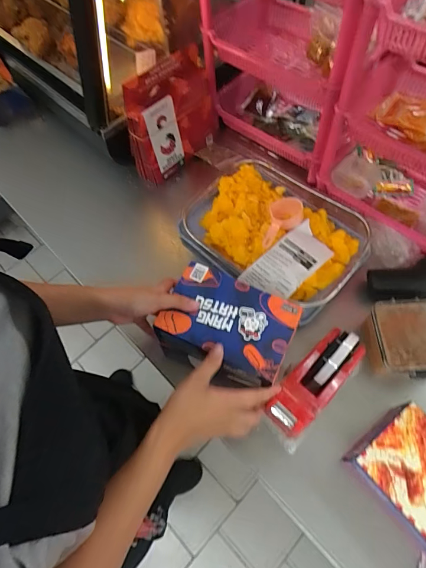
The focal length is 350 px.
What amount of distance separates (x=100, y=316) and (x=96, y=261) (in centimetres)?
54.9

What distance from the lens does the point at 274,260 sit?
1.812 ft

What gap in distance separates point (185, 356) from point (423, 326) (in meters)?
0.346

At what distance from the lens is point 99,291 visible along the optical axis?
459mm

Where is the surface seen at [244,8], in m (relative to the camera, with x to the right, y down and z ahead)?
(0.065, -0.566, 0.706)

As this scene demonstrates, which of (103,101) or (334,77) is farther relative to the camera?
(103,101)

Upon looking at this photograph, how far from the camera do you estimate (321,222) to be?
608 millimetres

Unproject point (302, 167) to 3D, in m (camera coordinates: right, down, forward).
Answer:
(0.182, -0.237, 0.700)

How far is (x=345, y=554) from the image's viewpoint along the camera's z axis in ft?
1.550

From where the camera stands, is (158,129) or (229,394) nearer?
(229,394)

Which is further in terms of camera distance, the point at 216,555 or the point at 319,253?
the point at 216,555

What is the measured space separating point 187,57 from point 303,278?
18.10 inches

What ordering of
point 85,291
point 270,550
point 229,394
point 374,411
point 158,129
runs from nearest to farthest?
point 229,394 < point 85,291 < point 374,411 < point 158,129 < point 270,550

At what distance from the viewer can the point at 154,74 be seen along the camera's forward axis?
1.984ft

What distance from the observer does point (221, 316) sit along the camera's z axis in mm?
471

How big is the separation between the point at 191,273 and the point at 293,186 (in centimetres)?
28.9

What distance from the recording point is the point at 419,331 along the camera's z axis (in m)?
0.492

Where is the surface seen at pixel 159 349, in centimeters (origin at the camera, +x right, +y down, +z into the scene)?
(-8.5, 10.4, 55.4)

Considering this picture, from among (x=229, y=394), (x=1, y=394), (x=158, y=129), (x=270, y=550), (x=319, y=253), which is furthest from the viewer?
(x=270, y=550)

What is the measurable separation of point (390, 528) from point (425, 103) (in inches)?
24.99

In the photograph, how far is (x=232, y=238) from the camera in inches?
23.46

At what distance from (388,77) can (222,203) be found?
1.164ft

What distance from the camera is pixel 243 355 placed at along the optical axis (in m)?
0.441
